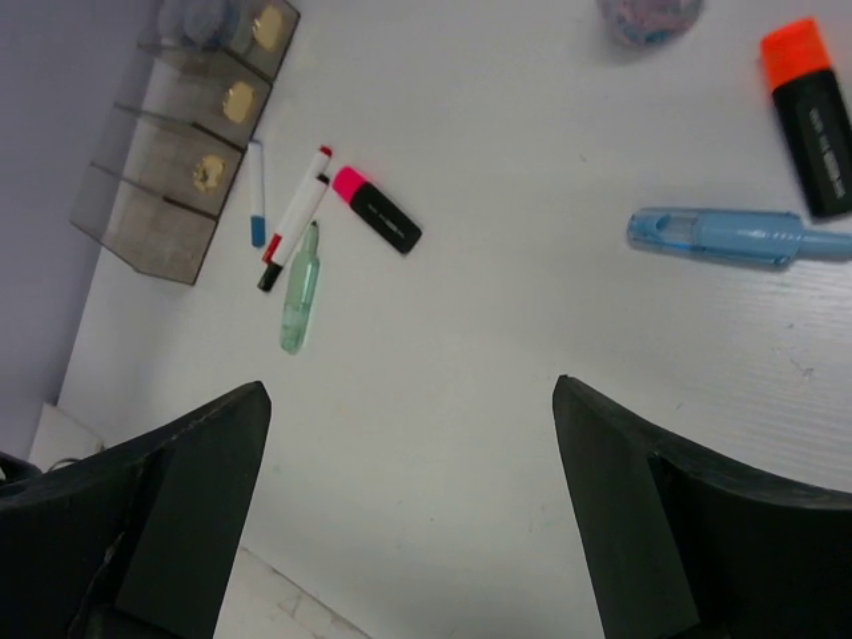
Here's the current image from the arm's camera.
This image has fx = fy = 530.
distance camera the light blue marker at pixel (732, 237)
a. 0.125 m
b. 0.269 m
b.
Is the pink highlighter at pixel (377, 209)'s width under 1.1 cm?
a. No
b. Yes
a.
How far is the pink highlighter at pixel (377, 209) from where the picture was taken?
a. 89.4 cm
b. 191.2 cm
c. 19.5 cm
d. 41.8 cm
d.
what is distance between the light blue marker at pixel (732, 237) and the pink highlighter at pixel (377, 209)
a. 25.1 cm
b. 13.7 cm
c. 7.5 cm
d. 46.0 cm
a.
